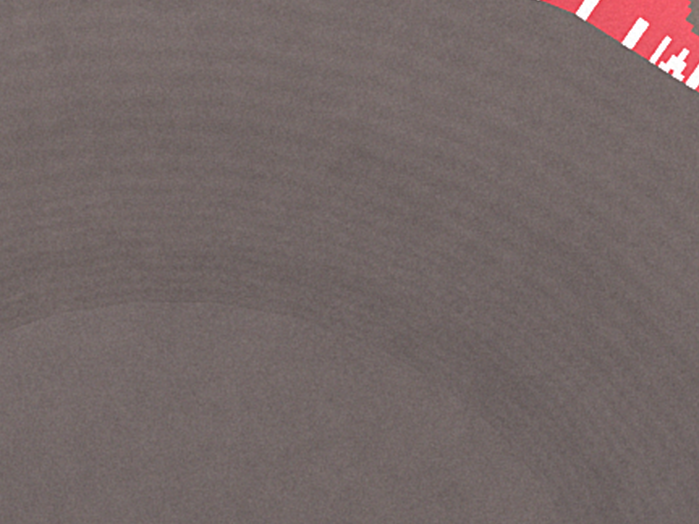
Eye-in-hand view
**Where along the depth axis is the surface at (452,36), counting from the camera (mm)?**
Approx. 82 mm

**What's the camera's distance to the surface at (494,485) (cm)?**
Approx. 10.9 cm

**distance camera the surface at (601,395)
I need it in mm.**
Approx. 101 mm

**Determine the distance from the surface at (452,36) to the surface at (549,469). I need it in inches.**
Approx. 2.5 in

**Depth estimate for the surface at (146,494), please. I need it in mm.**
Approx. 107 mm

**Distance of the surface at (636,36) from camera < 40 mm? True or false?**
False

